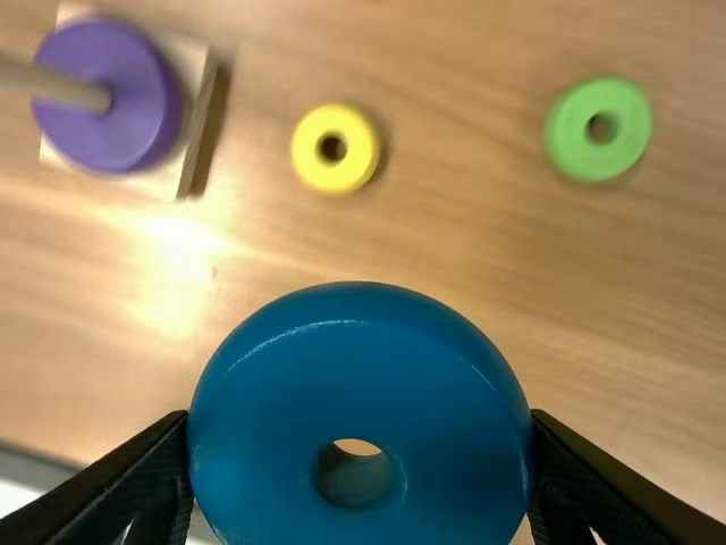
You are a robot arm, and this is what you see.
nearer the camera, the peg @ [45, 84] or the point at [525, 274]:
The peg @ [45, 84]
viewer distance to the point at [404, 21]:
23.8 centimetres
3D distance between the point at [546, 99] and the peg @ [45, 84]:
24.2 centimetres
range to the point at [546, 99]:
24.1 centimetres
